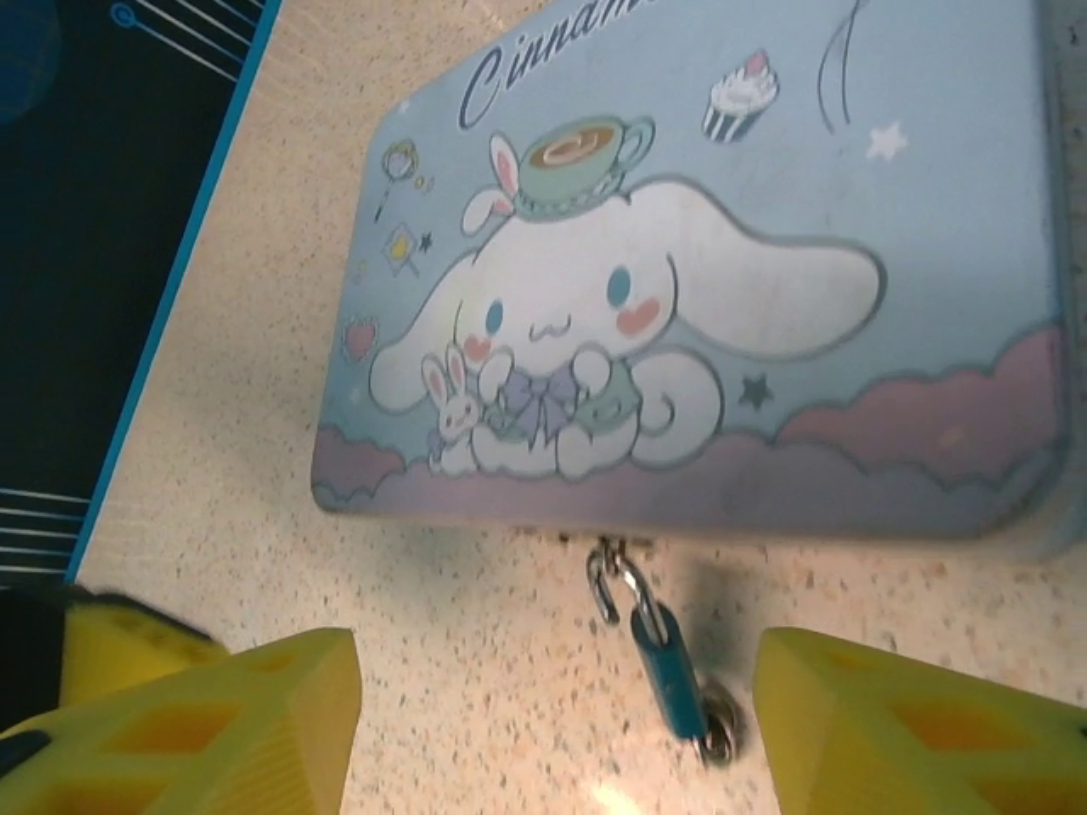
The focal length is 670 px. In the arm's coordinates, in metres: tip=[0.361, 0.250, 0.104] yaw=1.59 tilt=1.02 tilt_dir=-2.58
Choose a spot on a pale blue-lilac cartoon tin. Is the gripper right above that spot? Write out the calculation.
Pale blue-lilac cartoon tin: at (707, 267)
Where the gripper would land: (636, 660)
Error right in the image ~ 0.021 m
Error up in the image ~ 0.064 m
Image right, in the arm's axes = (cos(yaw), sin(yaw)) = (cos(1.59), sin(1.59)) = (-0.019, 1.000)
Image up, in the arm's axes = (-sin(yaw), cos(yaw)) = (-1.000, -0.019)
Move = error right * image right + error up * image up = 0.021 * (-0.019, 1.000) + 0.064 * (-1.000, -0.019) = (-0.064, 0.020) m
Goal = tip + move = (0.361, 0.250) + (-0.064, 0.020) = (0.297, 0.270) m
Distance to move = sqrt((-0.064)**2 + 0.020**2) = 0.067 m
Lined up (within 0.02 m)? 0.067 >= 0.02, so no
